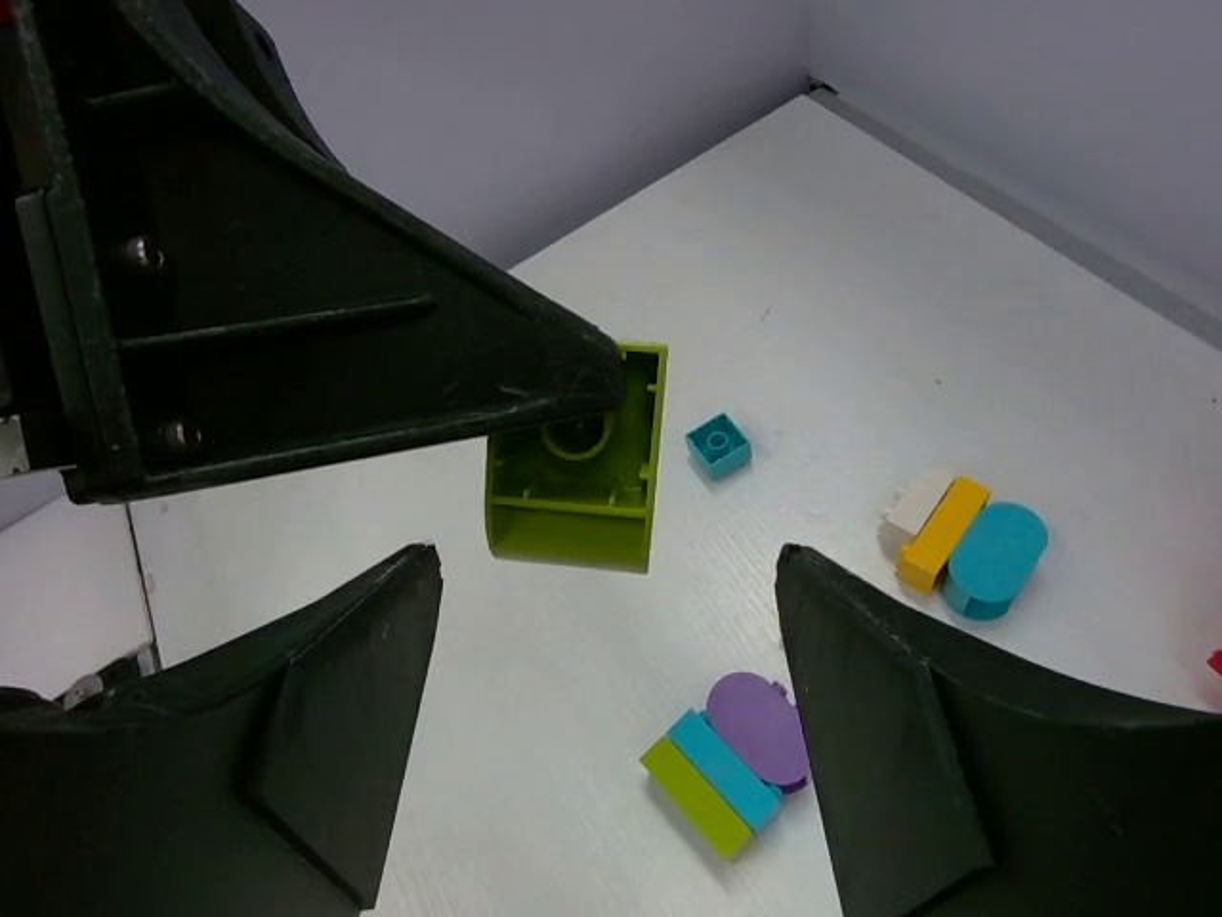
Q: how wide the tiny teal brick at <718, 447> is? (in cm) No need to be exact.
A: 3
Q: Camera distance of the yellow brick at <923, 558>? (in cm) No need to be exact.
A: 41
